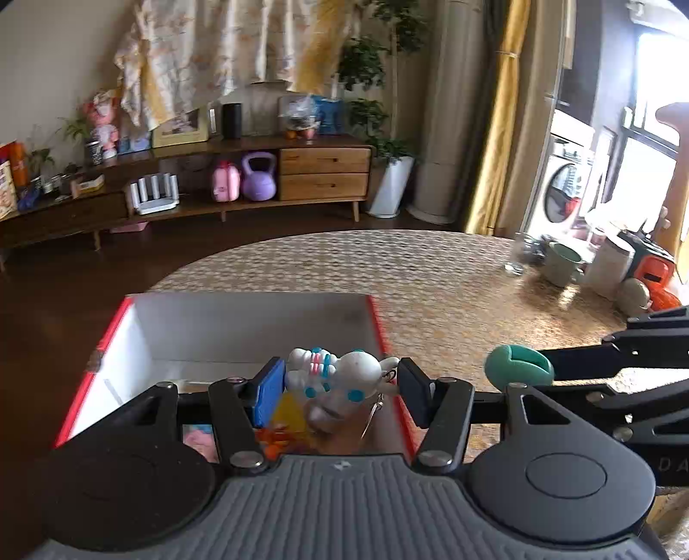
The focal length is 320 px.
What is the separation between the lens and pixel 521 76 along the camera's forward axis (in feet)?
4.432

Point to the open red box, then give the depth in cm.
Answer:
(375, 328), 30.9 cm

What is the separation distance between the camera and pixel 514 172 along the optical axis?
165.6 centimetres

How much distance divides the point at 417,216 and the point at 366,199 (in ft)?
1.233

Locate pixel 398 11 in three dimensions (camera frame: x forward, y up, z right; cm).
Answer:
(129.4, 153.9, 32.1)

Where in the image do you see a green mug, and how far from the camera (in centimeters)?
(564, 263), 56.6 centimeters

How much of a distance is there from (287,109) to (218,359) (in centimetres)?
155.6

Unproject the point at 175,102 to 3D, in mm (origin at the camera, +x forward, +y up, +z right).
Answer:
(1385, 1010, -910)

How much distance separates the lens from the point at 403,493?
0.049 m

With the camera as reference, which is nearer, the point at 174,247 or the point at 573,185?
the point at 174,247

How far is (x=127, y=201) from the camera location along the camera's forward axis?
1.389 meters

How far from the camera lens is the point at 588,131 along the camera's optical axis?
5.487ft

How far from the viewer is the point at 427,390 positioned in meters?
0.107

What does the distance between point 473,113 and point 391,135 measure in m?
0.520

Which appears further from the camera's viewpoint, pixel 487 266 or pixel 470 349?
pixel 487 266

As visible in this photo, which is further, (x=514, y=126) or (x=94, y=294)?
(x=514, y=126)

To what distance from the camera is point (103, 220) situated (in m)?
1.370

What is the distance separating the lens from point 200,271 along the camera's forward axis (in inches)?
21.57

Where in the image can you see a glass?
(519, 256)

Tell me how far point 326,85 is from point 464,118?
81.8 centimetres
